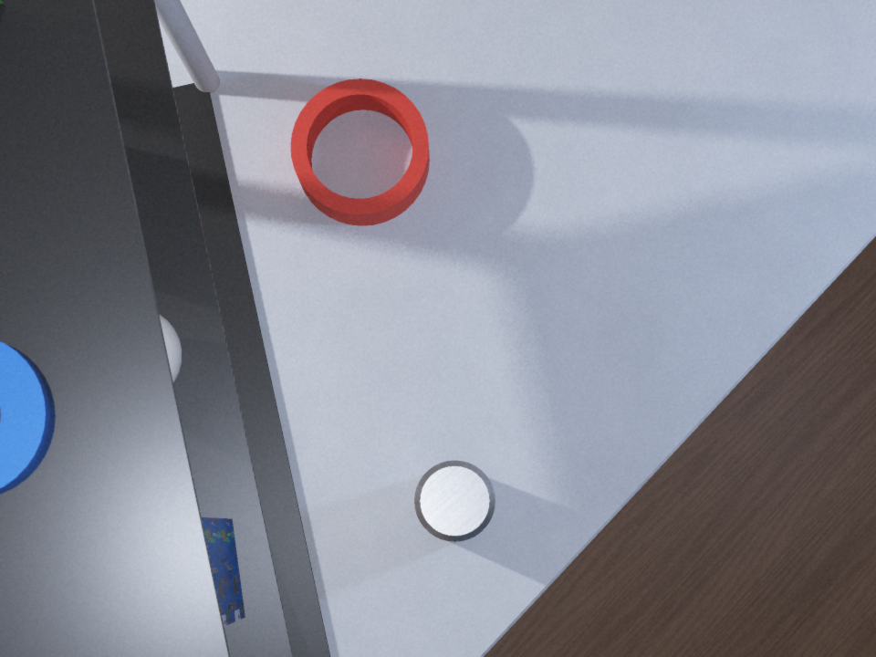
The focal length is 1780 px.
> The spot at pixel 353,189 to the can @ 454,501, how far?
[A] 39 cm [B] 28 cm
B
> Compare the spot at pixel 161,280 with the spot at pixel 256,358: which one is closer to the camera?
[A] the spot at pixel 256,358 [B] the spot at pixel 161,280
B
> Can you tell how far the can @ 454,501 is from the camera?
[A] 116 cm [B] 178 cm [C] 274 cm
A
